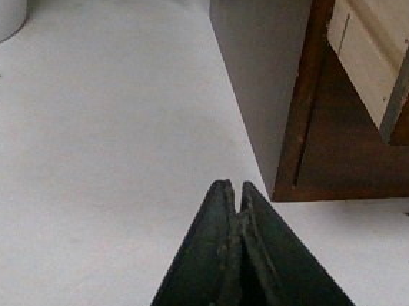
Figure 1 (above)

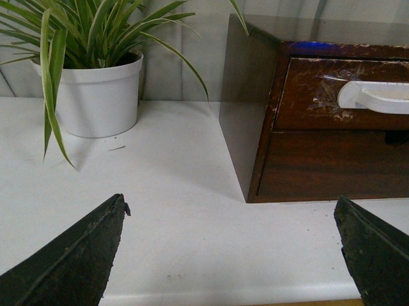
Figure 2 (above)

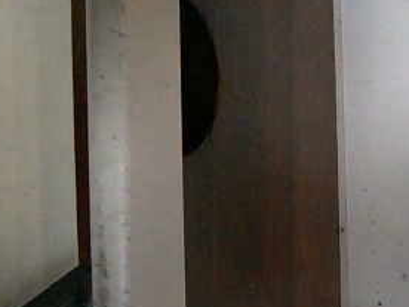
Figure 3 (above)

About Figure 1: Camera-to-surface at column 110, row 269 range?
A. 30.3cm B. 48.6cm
A
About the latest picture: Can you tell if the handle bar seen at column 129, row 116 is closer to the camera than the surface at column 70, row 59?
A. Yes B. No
A
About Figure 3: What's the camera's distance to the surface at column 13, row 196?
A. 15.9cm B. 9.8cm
B
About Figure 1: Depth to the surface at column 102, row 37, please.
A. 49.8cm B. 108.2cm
A
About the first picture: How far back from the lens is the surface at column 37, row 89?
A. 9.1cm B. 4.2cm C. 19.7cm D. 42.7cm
D
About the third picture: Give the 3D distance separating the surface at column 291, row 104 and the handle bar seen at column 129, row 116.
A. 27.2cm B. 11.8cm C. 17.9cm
B
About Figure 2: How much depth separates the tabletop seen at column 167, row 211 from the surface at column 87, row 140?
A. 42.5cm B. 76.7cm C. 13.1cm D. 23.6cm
C
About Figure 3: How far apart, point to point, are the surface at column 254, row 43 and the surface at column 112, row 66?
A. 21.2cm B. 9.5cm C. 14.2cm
B
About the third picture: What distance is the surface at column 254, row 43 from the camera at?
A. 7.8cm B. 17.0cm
B
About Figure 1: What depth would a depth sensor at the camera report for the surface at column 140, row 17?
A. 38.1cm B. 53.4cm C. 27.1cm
B
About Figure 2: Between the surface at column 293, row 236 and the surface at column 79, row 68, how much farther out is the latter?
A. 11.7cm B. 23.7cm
A
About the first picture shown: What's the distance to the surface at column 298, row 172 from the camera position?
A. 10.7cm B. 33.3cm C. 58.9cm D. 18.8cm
B
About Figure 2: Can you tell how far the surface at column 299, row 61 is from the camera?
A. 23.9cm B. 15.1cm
A
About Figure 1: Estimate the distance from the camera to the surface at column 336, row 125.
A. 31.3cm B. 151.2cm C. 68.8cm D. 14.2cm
A
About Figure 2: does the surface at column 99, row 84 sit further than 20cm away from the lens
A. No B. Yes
B
